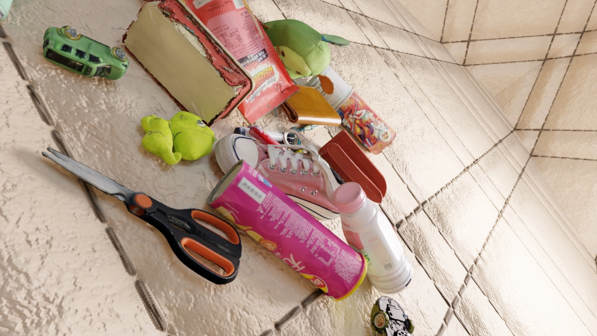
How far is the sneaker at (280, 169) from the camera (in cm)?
61.5
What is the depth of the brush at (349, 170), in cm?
77.9
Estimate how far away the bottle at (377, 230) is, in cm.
60.2
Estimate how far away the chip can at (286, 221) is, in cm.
54.0
